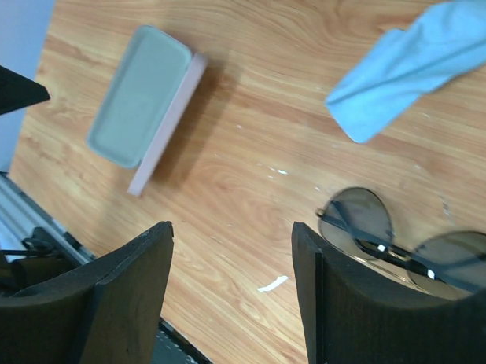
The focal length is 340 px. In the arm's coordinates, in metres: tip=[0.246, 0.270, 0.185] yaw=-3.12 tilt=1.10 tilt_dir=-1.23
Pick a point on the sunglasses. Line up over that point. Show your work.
Sunglasses: at (418, 252)
Spot straight below the gripper: (337, 233)
Offset right in the image ~ 0.058 m
Offset up in the image ~ -0.014 m
Image right, in the arm's axes = (cos(yaw), sin(yaw)) = (cos(-3.12), sin(-3.12)) = (-1.000, -0.022)
Image up, in the arm's axes = (-sin(yaw), cos(yaw)) = (0.022, -1.000)
Move = offset right * image right + offset up * image up = 0.058 * (-1.000, -0.022) + (-0.014) * (0.022, -1.000) = (-0.058, 0.013) m
Goal = tip + move = (0.246, 0.270) + (-0.058, 0.013) = (0.188, 0.283) m
Distance to move = sqrt((-0.058)**2 + 0.013**2) = 0.059 m
Lined up already (within 0.02 m)? 0.059 >= 0.02, so no
